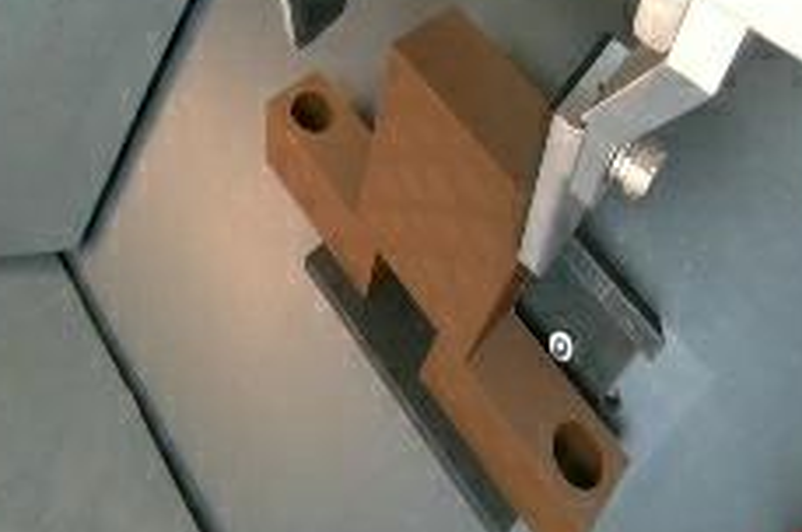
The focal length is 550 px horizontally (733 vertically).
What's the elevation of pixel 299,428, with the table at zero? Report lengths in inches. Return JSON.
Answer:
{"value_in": 0.0}
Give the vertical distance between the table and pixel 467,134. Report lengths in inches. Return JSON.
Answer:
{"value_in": 3.7}
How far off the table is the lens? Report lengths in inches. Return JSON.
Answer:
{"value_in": 9.6}
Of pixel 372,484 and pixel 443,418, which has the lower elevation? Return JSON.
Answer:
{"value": "pixel 372,484"}
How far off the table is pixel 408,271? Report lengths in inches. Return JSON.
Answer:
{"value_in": 2.1}
